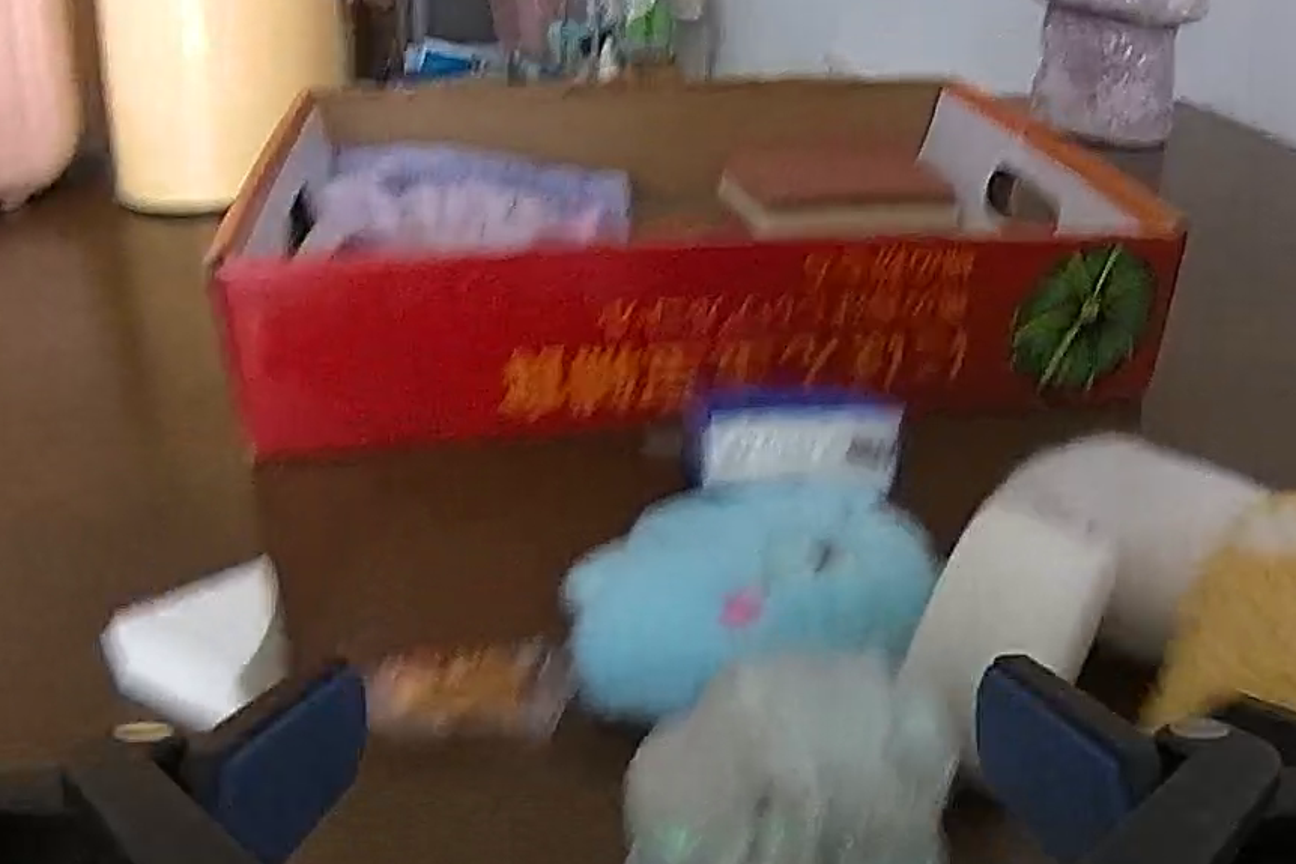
Cropping in from just one edge, from which edge, bottom or top, would the brown sponge at column 833, row 181 survive longer than the pale green puff? bottom
If the arm carries something sideways from the blue-white pack to the white wedge, which direction does it move across the picture, left or right? left
If the photo were rotated 360 degrees, which side would the white wedge end up on, right or left? left
If the blue plush were put where the brown sponge at column 833, row 181 is and the brown sponge at column 833, row 181 where the blue plush is, would the brown sponge at column 833, row 181 be moving toward the camera? yes
From the camera's view, a person staring at the pale green puff hears 'look at the snack packet at column 459, row 690'. Which way do they turn, left or right? left
If a wiper moved leftward across the whole photo, which would it pass later, the snack packet at column 459, row 690 or the pale green puff? the snack packet
